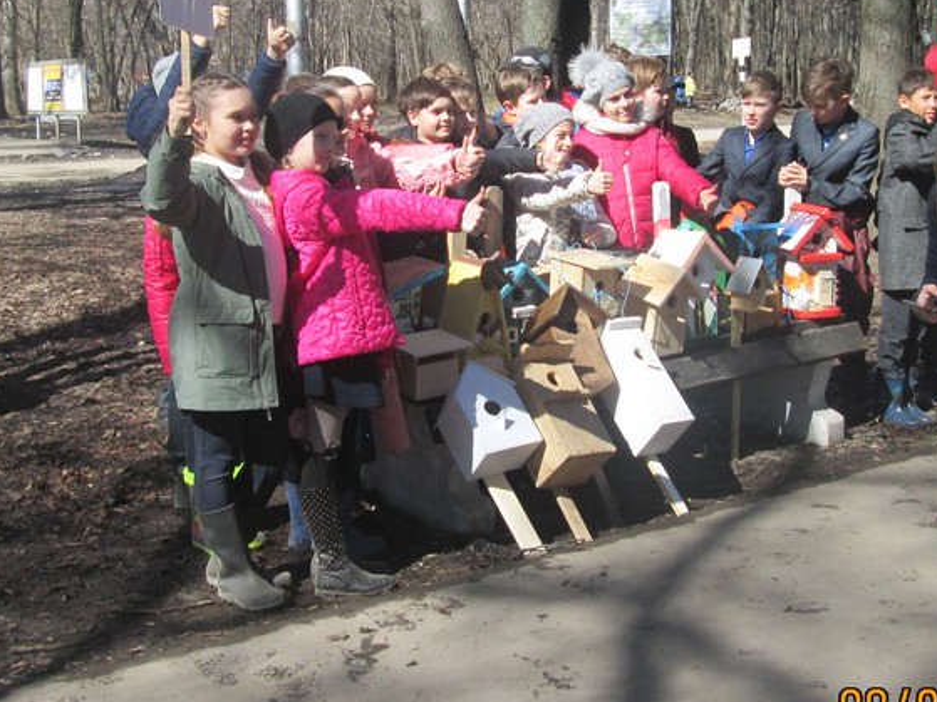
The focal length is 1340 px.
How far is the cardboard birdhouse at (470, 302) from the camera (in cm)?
497.7
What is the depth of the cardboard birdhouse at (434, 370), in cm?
479.3
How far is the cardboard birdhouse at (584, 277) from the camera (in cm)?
541.0
